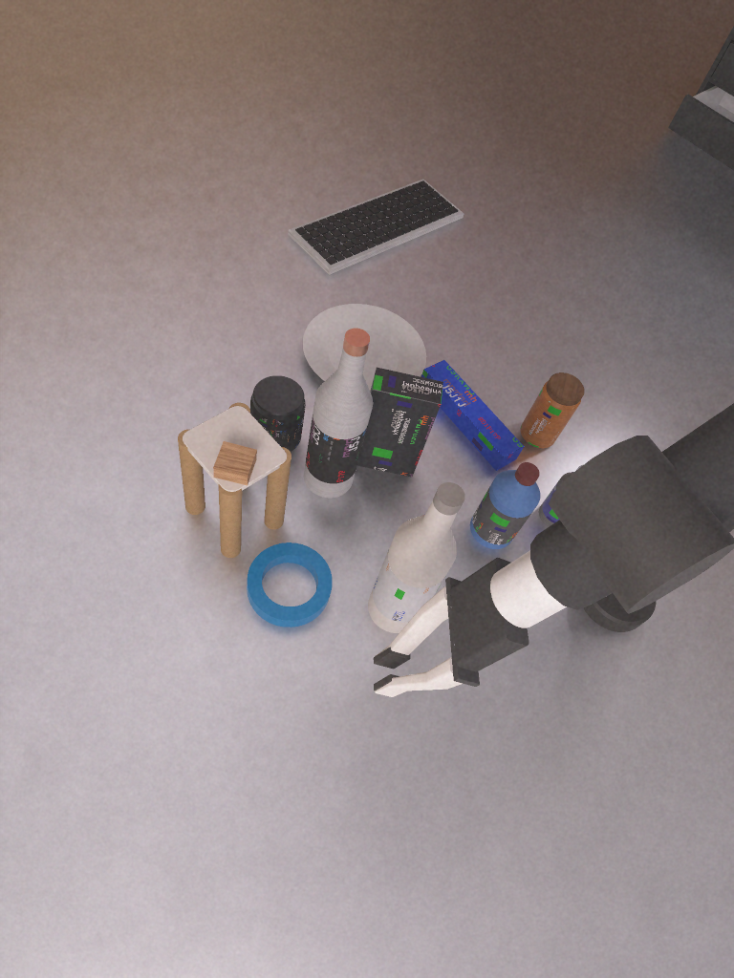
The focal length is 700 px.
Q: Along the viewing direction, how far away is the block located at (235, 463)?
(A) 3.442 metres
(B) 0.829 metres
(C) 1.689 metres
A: (B)
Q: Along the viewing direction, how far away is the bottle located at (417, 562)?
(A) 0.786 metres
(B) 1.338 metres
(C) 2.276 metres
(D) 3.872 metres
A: (A)
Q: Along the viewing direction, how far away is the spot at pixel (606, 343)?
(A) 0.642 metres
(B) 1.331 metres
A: (B)
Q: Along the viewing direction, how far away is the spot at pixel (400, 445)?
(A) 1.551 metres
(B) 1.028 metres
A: (B)
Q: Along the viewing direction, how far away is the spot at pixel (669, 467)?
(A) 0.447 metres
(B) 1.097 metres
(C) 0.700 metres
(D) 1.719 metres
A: (A)
